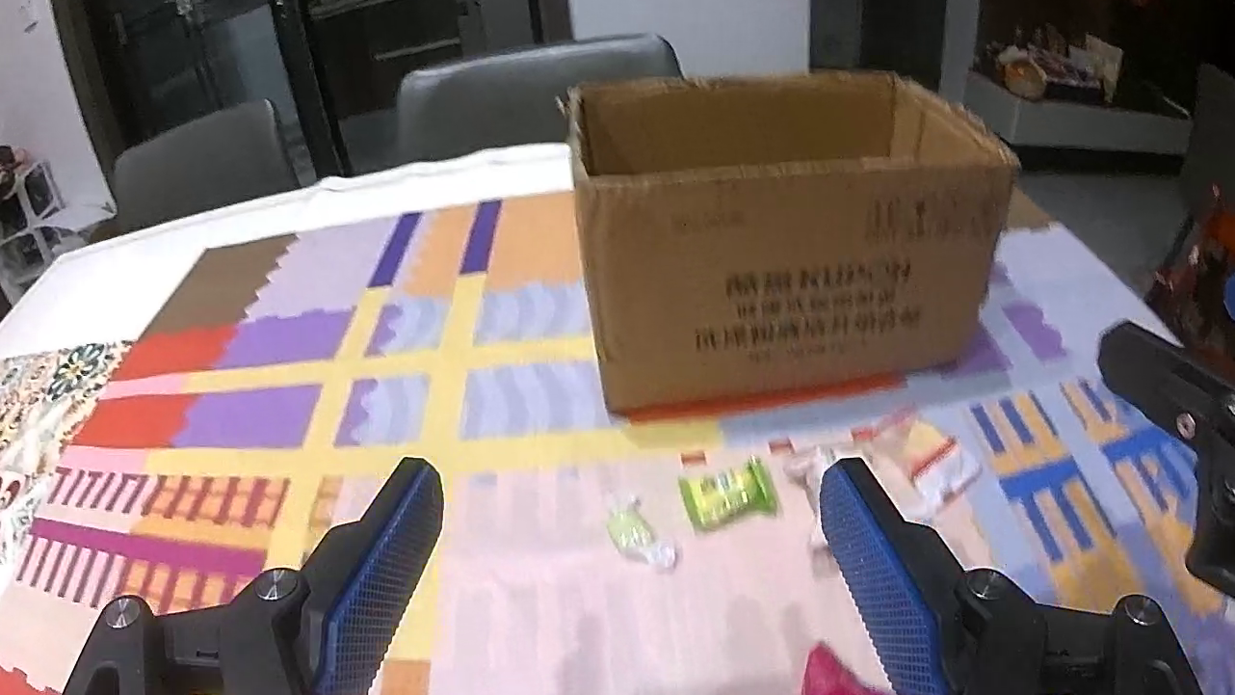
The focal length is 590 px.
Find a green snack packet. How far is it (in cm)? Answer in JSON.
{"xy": [715, 499], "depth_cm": 28.6}
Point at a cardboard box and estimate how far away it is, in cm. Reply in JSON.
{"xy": [779, 230], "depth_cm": 27.2}
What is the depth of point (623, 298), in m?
0.290
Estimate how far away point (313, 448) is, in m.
0.341
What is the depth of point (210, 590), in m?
0.253
